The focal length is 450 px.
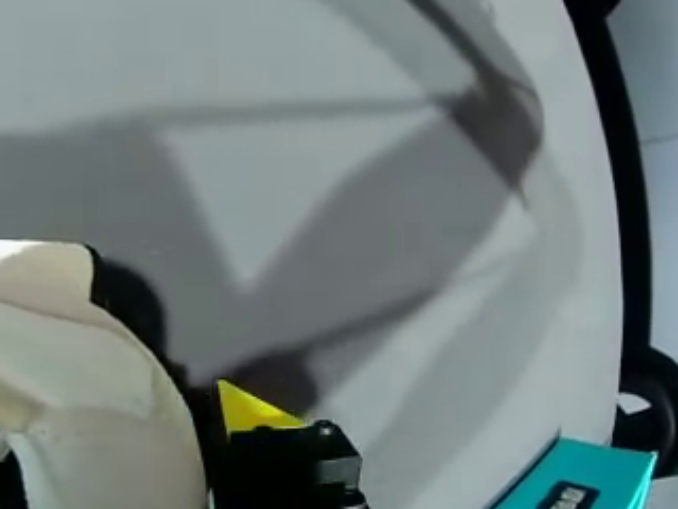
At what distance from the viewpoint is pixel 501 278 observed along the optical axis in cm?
37.3

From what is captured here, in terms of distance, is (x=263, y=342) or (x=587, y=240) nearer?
(x=263, y=342)

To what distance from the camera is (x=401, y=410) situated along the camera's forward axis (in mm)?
297

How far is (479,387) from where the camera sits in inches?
13.97

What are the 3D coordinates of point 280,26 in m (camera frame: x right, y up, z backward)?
(-0.029, 0.137, -0.246)

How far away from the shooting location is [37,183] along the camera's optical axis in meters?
0.164

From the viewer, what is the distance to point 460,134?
1.132 feet

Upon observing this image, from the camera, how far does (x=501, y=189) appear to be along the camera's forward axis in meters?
0.379

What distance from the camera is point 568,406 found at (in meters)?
0.489

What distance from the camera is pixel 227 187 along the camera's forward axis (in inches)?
8.72

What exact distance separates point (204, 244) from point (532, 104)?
39.2 centimetres

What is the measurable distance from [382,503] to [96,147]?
29.5 centimetres

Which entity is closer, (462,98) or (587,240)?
(462,98)

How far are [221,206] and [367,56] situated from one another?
0.505 ft

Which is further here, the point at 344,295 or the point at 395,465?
the point at 395,465

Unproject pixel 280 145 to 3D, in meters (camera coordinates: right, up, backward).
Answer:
(-0.031, 0.060, -0.242)

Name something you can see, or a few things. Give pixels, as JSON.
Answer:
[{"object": "heel collar", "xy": [81, 416]}]

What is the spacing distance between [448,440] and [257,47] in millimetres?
311
